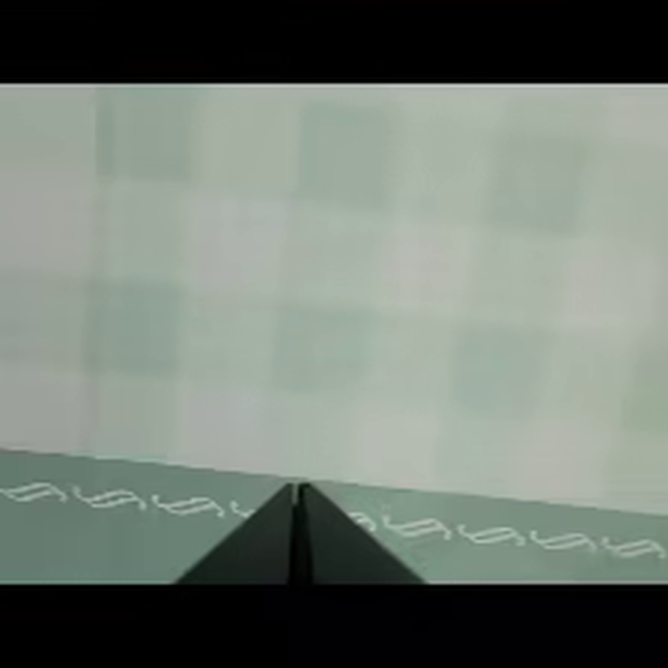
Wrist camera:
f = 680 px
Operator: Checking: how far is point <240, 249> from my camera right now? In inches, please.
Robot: 11.6
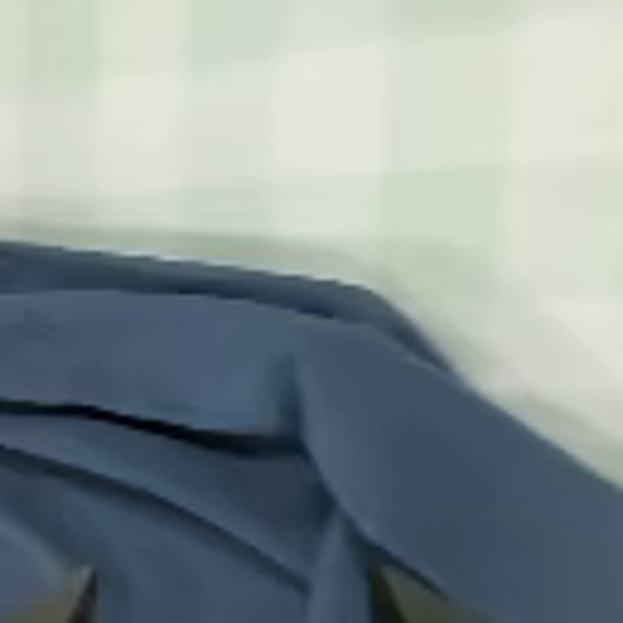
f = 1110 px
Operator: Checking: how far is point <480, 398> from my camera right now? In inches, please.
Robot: 12.5
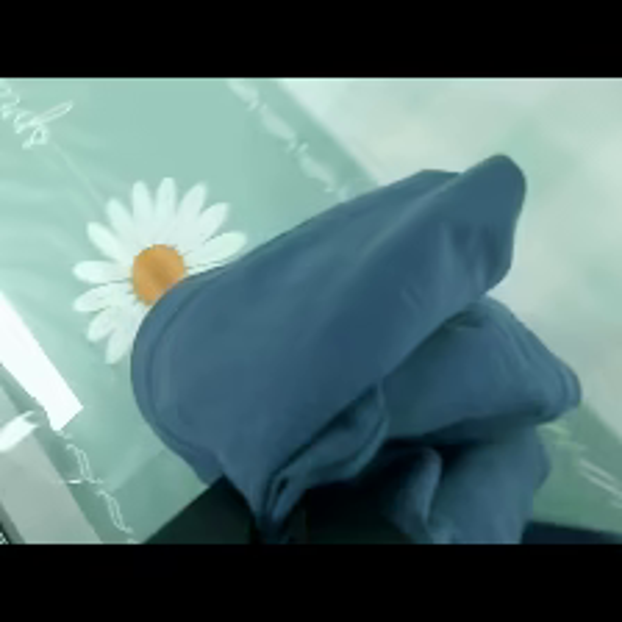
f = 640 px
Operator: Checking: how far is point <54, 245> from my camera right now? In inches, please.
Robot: 17.1
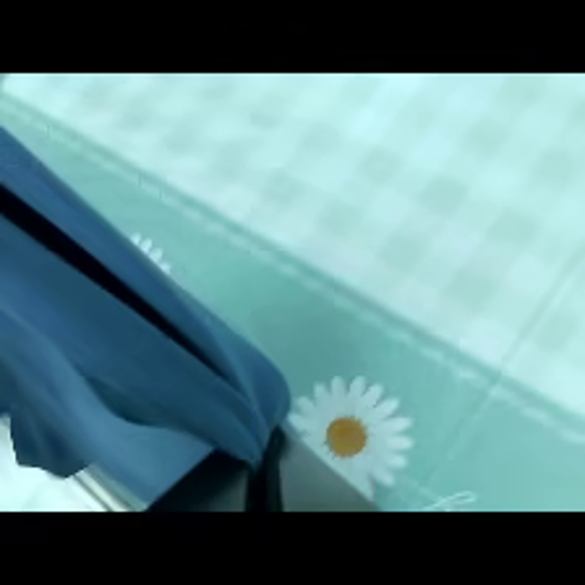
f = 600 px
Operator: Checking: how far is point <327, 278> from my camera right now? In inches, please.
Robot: 24.7
